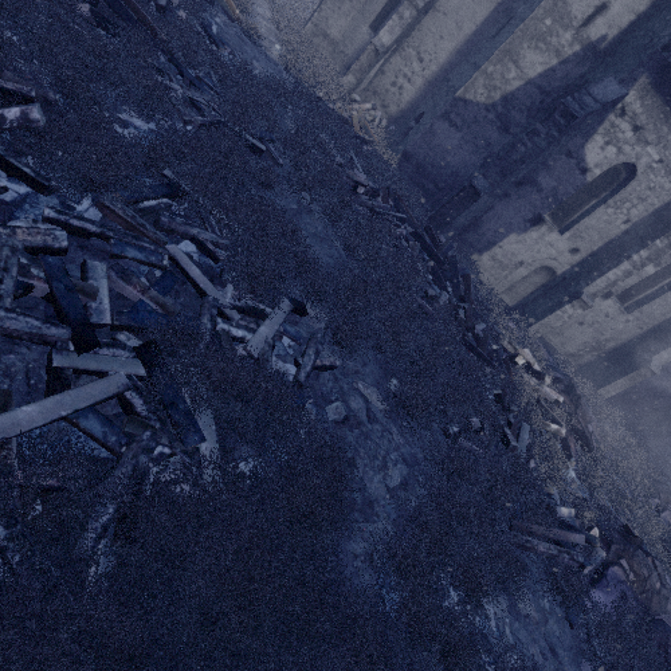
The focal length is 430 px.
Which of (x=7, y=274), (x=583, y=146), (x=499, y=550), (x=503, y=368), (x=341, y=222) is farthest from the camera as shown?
(x=583, y=146)

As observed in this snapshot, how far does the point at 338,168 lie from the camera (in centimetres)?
1079

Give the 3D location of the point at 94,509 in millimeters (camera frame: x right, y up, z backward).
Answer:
(-1890, -1359, -3267)

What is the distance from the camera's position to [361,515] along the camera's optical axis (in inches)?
213

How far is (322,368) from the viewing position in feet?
20.8

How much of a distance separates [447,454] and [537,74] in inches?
512

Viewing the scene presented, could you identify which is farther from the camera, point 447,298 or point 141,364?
point 447,298

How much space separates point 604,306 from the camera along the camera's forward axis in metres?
16.2

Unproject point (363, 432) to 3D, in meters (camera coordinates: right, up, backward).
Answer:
(0.38, -1.42, -6.31)

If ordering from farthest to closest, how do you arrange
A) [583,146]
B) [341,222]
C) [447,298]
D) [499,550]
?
[583,146] → [447,298] → [341,222] → [499,550]

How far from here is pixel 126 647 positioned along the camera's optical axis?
9.73 ft

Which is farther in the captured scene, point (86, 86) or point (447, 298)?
point (447, 298)

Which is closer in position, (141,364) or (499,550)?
(141,364)

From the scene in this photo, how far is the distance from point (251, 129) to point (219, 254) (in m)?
4.47

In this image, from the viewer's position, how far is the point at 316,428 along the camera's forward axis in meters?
5.22

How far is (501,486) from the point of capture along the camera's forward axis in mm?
7298

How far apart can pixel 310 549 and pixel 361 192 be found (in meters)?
9.01

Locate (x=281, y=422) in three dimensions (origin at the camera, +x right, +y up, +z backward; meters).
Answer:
(-0.62, -0.97, -4.81)

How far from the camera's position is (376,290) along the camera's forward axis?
340 inches

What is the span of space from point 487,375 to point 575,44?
10.8 meters

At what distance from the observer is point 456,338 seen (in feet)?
34.1

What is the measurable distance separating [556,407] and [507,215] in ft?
21.1

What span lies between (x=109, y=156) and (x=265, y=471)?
4.23 meters
